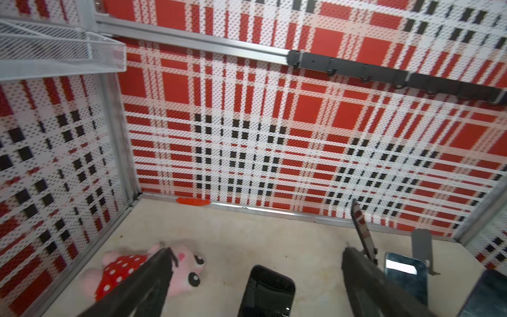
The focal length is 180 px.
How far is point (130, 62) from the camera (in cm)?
45.0
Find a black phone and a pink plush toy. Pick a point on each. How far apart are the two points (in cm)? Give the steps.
Black phone: pixel (270, 291), depth ≈ 26.7 cm
Pink plush toy: pixel (99, 281), depth ≈ 32.0 cm
Gap across the image ≈ 30.5 cm
Depth gap = 32.0 − 26.7 = 5.3 cm
Total distance = √(gap across the image² + depth gap²) = √(30.5² + 5.3²) = 31.0 cm
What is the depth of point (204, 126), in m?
0.53
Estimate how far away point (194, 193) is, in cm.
65.3
